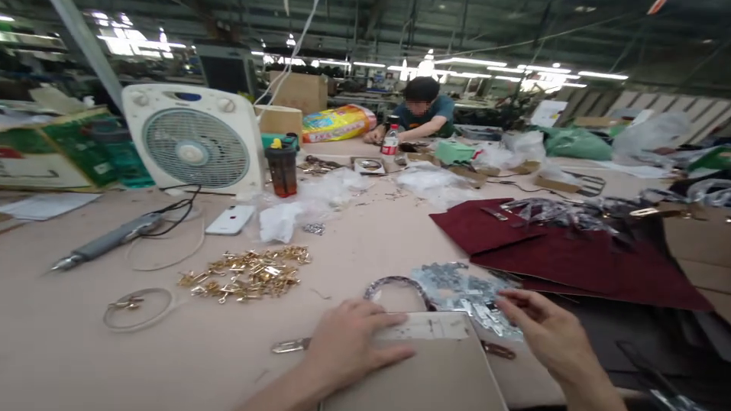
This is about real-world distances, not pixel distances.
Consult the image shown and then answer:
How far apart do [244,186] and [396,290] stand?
22.16 inches

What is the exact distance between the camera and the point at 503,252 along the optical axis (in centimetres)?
55.5

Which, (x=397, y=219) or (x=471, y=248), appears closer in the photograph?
(x=471, y=248)

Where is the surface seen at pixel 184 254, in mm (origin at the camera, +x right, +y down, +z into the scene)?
(-375, 135, 476)

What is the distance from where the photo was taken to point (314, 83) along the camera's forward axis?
1889mm

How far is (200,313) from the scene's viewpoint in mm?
366

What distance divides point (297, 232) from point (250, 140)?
34.1 centimetres

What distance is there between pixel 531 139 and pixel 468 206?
3.434ft

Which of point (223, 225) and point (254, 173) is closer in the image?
point (223, 225)

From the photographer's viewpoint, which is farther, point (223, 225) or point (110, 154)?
point (110, 154)

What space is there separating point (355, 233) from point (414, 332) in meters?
0.314

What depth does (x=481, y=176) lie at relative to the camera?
3.405 ft

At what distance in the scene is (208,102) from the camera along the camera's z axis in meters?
0.559

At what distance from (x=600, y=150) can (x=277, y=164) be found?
204.4 cm

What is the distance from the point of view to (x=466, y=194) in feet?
2.885

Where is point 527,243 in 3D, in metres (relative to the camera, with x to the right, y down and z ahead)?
(0.372, 0.119, 0.560)

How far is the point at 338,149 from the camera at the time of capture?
1336 mm

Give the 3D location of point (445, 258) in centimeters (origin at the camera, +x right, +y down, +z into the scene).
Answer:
(18.4, 16.3, 55.2)

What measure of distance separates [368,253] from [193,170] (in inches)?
22.91

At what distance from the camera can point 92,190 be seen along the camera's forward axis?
0.682 metres

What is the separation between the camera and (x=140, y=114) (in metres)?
0.574
